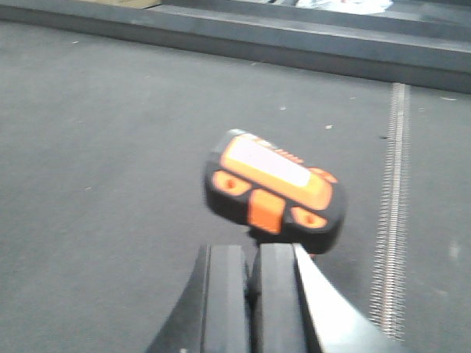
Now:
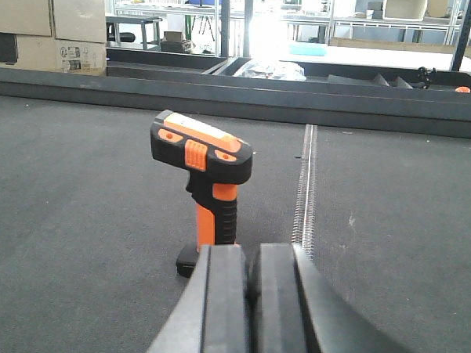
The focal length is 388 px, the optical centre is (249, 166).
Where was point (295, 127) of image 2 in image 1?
[380, 88]
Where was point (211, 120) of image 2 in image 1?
[277, 72]
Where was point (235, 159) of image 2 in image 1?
[322, 222]
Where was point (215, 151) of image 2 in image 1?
[295, 210]
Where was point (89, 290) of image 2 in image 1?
[128, 333]
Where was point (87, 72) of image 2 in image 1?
[139, 1]
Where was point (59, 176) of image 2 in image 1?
[103, 150]
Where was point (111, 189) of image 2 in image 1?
[160, 174]
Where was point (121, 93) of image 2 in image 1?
[176, 32]
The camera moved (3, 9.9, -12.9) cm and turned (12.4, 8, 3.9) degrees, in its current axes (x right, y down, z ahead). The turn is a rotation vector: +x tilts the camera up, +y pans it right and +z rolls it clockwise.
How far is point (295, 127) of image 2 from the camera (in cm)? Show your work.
In image 1: (380, 88)
Lens distortion: small
Corrected for the turn = (380, 88) rotated by (-12.4, -8, -3.9) degrees = (317, 168)
Disparity in y = 168 − 127 = 41 px
Pixels from centre = 168 − 166 = 2 px
Depth = (focal length × move down − pixels from centre × move ahead) / disparity = (388 × 9.9 − 2 × (-12.9)) / 41 = (3841.2 − (-25.8)) / 41 = 3867 / 41 = 94.3 cm
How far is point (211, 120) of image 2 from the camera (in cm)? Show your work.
In image 1: (277, 72)
Lens distortion: small
Corrected for the turn = (277, 72) rotated by (-12.4, -8, -3.9) degrees = (219, 158)
Disparity in y = 158 − 120 = 38 px
Pixels from centre = 158 − 166 = -8 px
Depth = (focal length × move down − pixels from centre × move ahead) / disparity = (388 × 9.9 − (-8) × (-12.9)) / 38 = (3841.2 − 103.2) / 38 = 3738 / 38 = 98.4 cm
